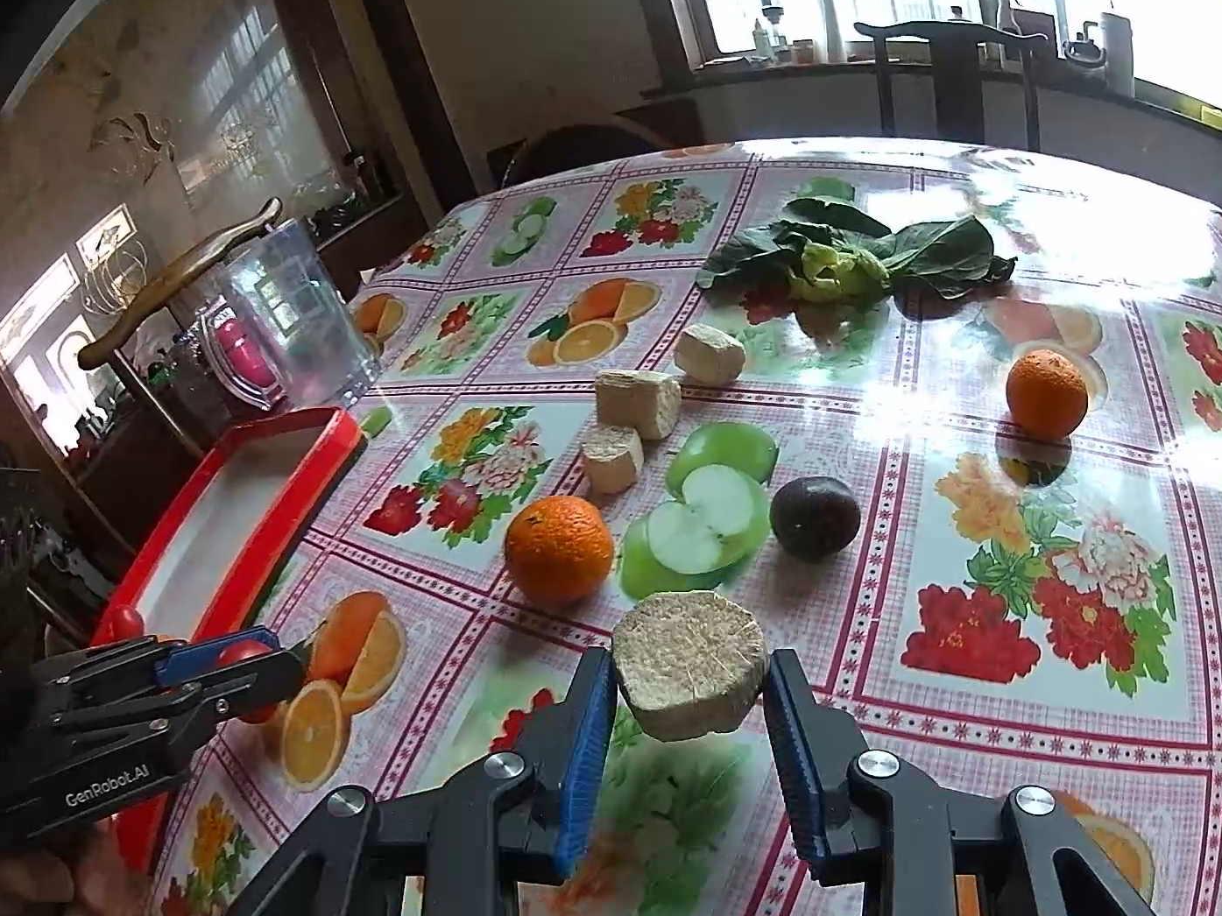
How much jaw opening does the round tan block require? In cm, please.
Answer:
3.2cm
Hey, how wide's the dark round fruit? In cm, please.
Answer:
2.7cm
I'd like the distance from the camera to the small orange. In cm, please.
Answer:
16.2cm
The dark round fruit and the round tan block: which is further from the camera?
Answer:
the dark round fruit
